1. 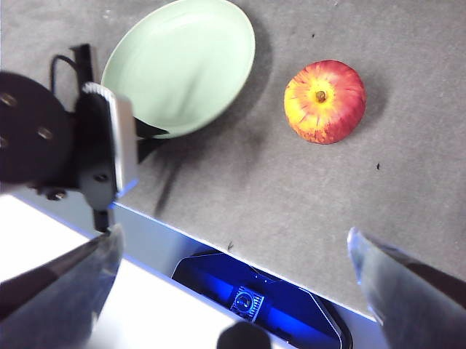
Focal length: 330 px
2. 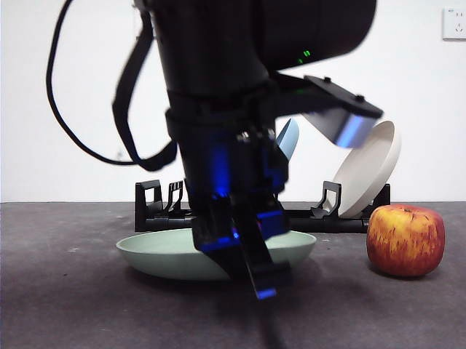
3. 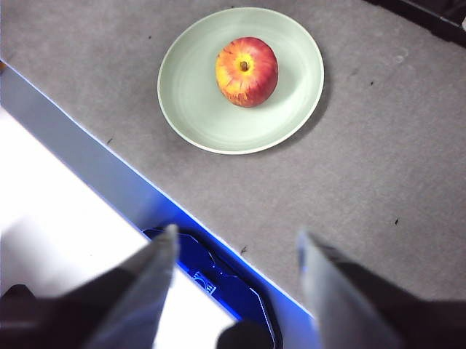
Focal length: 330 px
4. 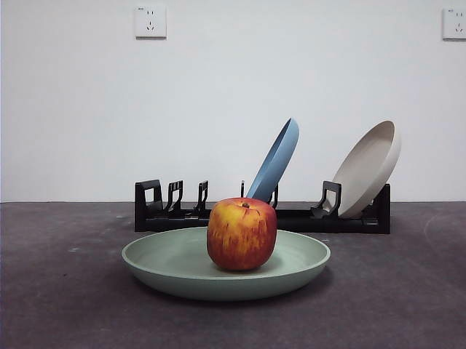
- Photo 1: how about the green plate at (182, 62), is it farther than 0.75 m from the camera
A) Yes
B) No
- B
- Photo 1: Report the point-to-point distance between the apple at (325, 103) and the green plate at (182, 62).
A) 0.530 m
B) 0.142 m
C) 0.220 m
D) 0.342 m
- C
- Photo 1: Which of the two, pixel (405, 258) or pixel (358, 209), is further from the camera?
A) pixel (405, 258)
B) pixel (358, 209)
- B
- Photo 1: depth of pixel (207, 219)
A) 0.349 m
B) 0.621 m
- A
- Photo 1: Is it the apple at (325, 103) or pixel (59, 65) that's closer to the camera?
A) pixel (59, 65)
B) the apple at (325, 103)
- B
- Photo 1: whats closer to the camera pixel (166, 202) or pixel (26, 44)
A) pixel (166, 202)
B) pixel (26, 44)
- A
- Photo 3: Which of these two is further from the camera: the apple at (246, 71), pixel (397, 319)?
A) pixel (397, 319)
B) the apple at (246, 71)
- B
